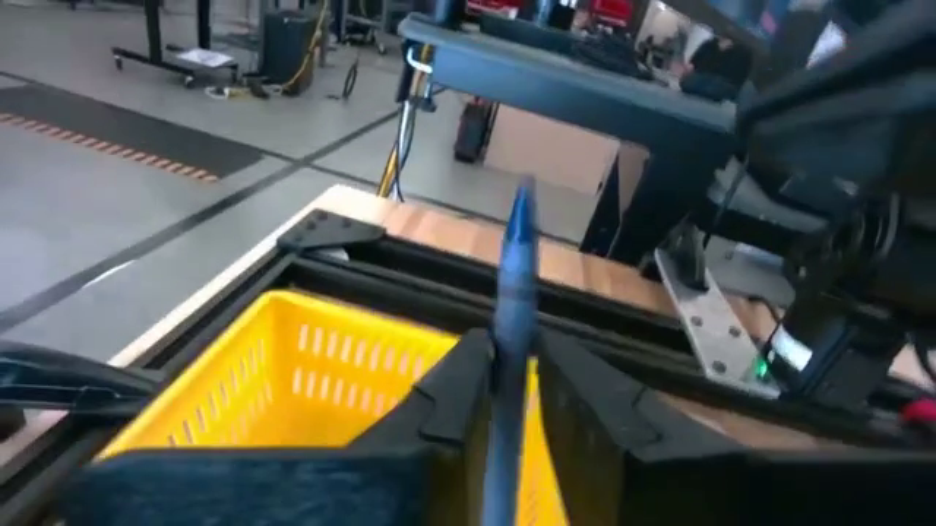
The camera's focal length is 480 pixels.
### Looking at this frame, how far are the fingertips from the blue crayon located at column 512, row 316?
Approximately 10 millimeters.

